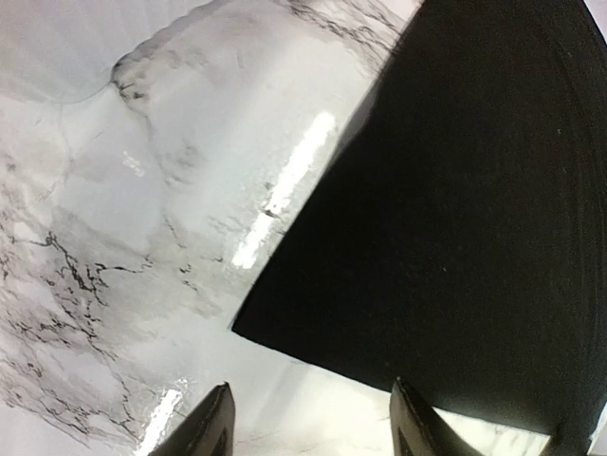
Tell me the distance between the camera and the point at (291,177). [meters] A rough figure will do. 0.13 m
Compare the depth of the point at (178,123) and the point at (333,245). Which is farther? the point at (333,245)
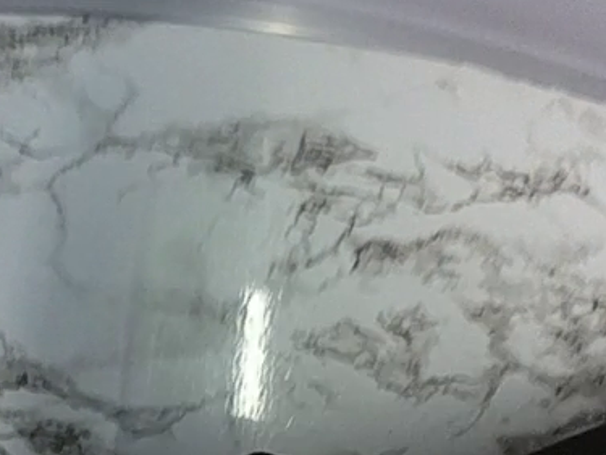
Tell me the distance between the camera and the point at (92,400). [meters] A rough figure will do. 0.21 m
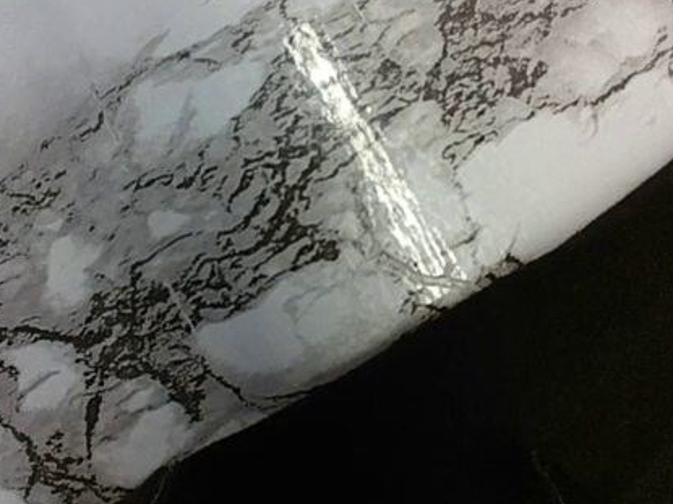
Tell me the distance between the camera and the point at (497,258). [meters] A rough figure will do. 0.10 m
